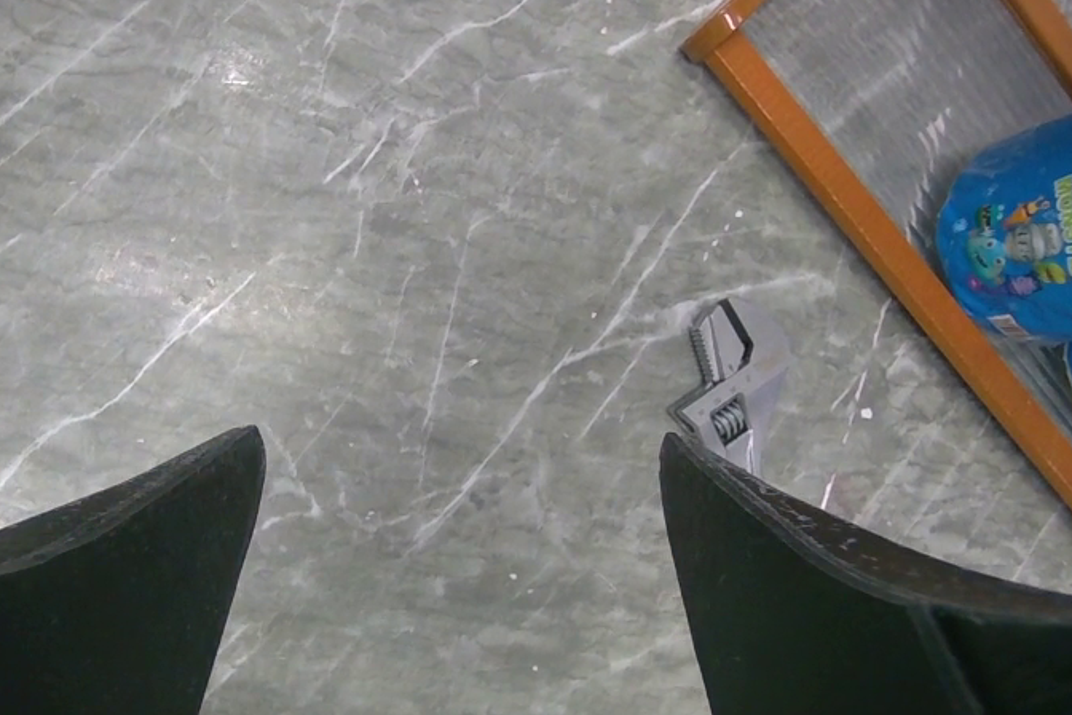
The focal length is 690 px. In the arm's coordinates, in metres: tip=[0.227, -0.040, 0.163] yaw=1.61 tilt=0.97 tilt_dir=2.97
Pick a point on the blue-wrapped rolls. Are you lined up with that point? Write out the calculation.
Blue-wrapped rolls: at (1058, 217)
Going straight down, the gripper lands at: (371, 421)
Gap right in the image ≈ 0.284 m
Gap up in the image ≈ 0.091 m
Image right, in the arm's axes = (cos(yaw), sin(yaw)) = (cos(1.61), sin(1.61)) = (-0.039, 0.999)
Image up, in the arm's axes = (-sin(yaw), cos(yaw)) = (-0.999, -0.039)
Move = gap right * image right + gap up * image up = 0.284 * (-0.039, 0.999) + 0.091 * (-0.999, -0.039) = (-0.102, 0.280) m
New position = tip + move = (0.227, -0.040) + (-0.102, 0.280) = (0.125, 0.240) m
Distance to move = sqrt((-0.102)^2 + 0.280^2) = 0.298 m
Lined up (within 0.02 m)? 0.298 >= 0.02, so no
